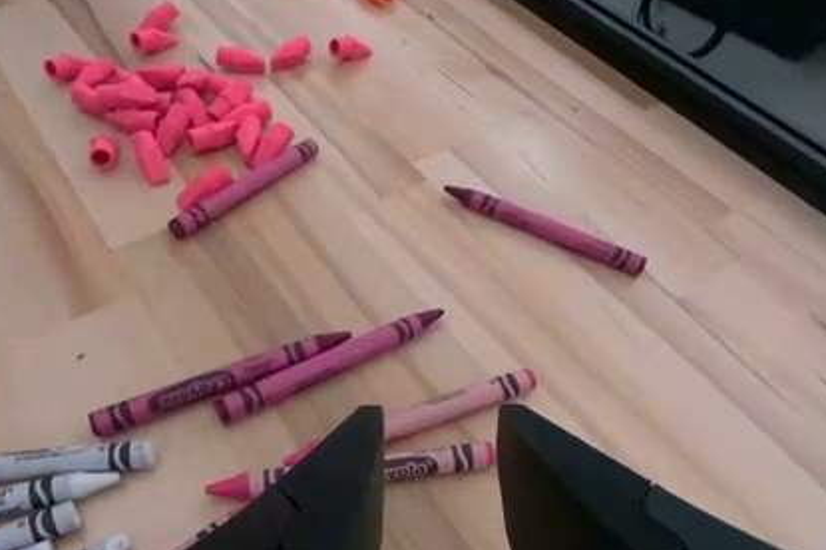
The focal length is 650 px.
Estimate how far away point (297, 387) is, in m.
0.22
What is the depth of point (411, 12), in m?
0.39
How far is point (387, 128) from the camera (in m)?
0.32
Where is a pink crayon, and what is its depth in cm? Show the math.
Position in the image: (480, 202)
Opposite edges: (447, 187), (644, 268)
Apparent size = √((644 − 447)² + (268 − 187)²) = 213 px
True size ≈ 9.1 cm
Distance = focal length × true size ÷ apparent size = 650 × 9.1 ÷ 213 = 27.8 cm
